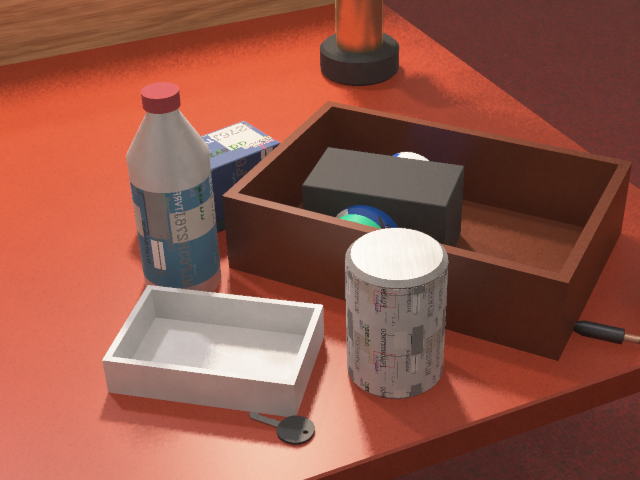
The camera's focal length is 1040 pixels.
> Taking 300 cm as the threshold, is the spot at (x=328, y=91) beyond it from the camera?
No.
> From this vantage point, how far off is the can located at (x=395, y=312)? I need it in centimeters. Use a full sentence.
The distance between the camera and the can located at (x=395, y=312) comes out to 73.2 cm.
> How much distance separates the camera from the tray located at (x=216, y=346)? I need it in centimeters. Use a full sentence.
The camera sees the tray located at (x=216, y=346) at a depth of 83.5 cm.
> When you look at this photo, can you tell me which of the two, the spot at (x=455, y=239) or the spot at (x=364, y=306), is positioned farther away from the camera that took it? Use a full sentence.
Of the spot at (x=455, y=239) and the spot at (x=364, y=306), the more distant from the viewpoint is the spot at (x=455, y=239).
